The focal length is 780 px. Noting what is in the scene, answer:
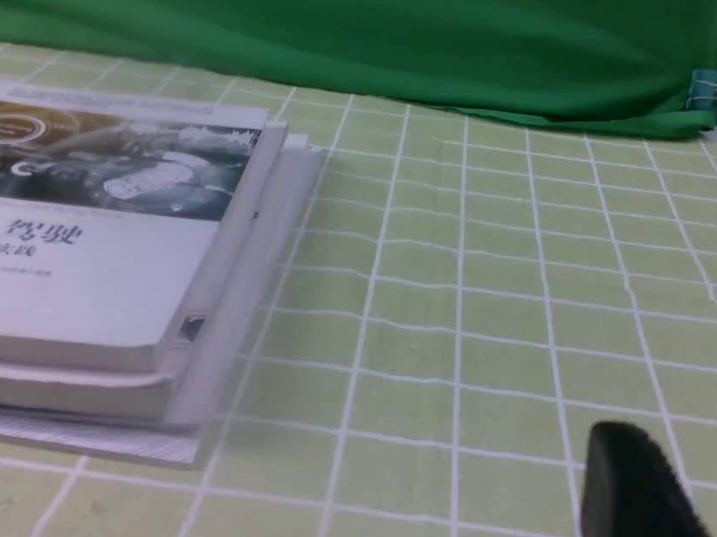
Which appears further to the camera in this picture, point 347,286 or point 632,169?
point 632,169

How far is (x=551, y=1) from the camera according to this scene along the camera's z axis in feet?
1.938

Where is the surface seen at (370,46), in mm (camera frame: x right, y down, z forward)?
(10, -180, 636)

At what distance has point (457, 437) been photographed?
0.319 m

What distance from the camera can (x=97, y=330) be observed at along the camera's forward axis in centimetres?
33.0

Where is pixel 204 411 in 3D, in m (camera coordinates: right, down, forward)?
(-0.062, 0.058, 0.321)

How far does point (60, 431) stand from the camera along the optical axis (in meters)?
0.313

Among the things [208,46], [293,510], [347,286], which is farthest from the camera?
[208,46]

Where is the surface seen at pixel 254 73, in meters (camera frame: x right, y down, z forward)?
(-0.085, -0.162, 0.657)

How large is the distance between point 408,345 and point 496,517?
10.3 centimetres

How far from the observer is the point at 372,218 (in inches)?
18.56

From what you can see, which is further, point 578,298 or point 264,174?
point 264,174

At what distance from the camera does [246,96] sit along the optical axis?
2.051ft

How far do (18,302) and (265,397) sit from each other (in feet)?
0.368

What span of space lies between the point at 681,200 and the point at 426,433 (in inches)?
11.58

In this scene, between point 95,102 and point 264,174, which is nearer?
point 264,174

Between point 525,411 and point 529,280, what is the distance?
0.106 meters

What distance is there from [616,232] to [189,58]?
0.384 metres

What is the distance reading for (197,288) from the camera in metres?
0.367

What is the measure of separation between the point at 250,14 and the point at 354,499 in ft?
1.533

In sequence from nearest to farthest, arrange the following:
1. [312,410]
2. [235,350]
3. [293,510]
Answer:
[293,510]
[312,410]
[235,350]

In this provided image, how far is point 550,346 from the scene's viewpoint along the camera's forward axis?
1.223ft

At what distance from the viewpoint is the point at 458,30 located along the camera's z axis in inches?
24.13
